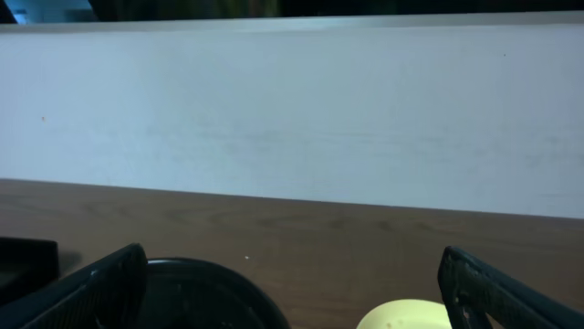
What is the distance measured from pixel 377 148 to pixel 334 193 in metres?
0.134

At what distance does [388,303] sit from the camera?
1.088 feet

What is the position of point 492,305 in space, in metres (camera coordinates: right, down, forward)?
(0.049, 0.034, 0.070)

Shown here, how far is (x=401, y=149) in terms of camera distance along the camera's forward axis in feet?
1.965

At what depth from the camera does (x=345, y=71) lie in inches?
22.01

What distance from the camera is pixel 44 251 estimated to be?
39.9cm

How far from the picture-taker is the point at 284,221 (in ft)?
1.765

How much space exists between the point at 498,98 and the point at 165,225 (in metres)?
0.646

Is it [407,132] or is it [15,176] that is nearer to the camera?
[407,132]

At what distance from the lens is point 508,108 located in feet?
1.787

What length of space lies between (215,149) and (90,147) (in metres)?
0.314

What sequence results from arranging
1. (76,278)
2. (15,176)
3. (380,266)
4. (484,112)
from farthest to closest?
(15,176) > (484,112) > (380,266) > (76,278)

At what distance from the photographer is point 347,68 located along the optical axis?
55.7cm

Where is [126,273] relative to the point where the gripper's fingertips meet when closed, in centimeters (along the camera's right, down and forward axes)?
(-4.6, -0.4, -1.1)

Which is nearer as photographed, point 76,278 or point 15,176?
point 76,278

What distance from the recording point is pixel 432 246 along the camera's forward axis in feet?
1.625

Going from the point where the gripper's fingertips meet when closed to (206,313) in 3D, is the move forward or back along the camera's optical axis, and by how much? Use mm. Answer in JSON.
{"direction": "forward", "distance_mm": 251}

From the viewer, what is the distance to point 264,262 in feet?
1.429

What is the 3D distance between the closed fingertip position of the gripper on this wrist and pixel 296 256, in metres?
0.371

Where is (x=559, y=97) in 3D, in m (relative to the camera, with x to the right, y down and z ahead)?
(0.484, -0.118, 0.525)

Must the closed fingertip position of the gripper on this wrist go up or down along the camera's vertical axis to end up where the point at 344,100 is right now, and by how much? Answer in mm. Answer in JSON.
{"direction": "up", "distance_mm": 157}

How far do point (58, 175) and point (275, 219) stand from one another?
1.962ft

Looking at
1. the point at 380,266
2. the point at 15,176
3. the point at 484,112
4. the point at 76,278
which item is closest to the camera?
the point at 76,278

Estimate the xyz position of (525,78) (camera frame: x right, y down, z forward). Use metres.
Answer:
(0.420, -0.152, 0.522)

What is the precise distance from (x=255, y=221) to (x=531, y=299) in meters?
0.493

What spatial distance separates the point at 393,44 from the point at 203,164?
1.517 feet
